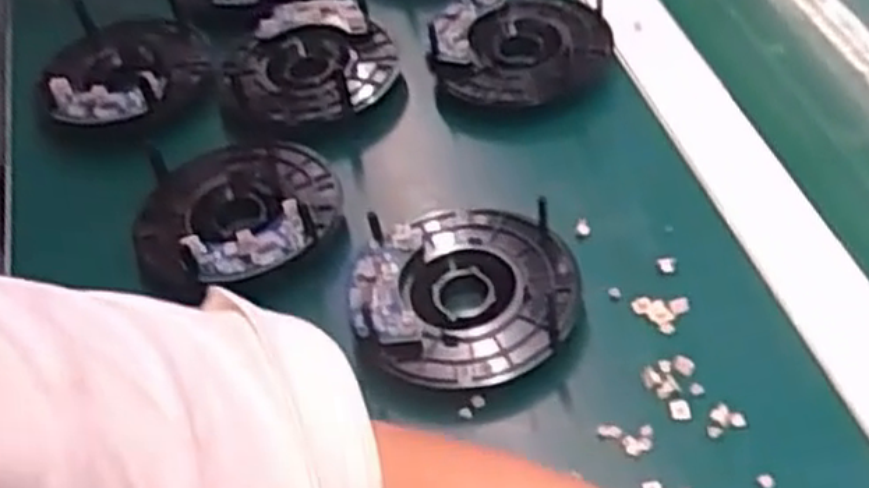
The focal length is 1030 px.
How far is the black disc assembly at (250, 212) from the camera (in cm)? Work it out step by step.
Edges: (133, 222), (344, 222)
Actual size ≈ 10.4 cm
Apparent size = 344 - 133 = 211 px
Depth = focal length × actual size / apparent size = 1030 × 10.4 / 211 = 50.8 cm
